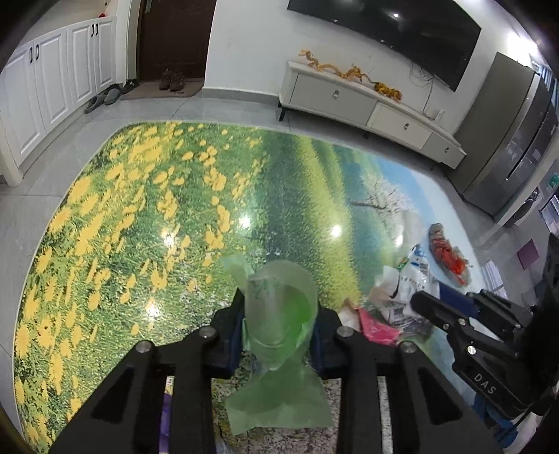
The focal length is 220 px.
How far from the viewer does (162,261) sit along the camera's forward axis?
0.476 ft

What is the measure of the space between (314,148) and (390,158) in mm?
1495

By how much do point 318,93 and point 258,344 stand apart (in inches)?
57.66

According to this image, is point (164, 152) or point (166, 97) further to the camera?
point (166, 97)

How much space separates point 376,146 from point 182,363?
180.0 cm

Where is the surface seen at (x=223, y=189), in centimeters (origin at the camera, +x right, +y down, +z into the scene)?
(-5.0, -4.4, 19.8)

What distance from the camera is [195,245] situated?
0.522 ft

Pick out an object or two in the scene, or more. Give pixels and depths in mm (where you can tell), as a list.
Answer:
- glossy landscape-print floor mat (175,210): 174 mm
- grey fridge (513,140)
- pale green plastic bag (280,307)

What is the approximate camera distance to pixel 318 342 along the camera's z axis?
0.08 metres

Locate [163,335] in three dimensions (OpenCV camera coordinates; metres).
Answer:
(-0.074, 0.065, 0.116)

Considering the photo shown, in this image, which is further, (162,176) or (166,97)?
(166,97)

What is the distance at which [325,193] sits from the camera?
0.740ft

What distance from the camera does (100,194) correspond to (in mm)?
164

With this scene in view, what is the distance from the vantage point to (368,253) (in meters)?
0.19

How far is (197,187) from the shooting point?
0.19 m

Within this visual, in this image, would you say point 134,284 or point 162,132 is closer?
point 134,284

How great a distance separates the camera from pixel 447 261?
0.638ft

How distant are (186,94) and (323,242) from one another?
1.85 metres
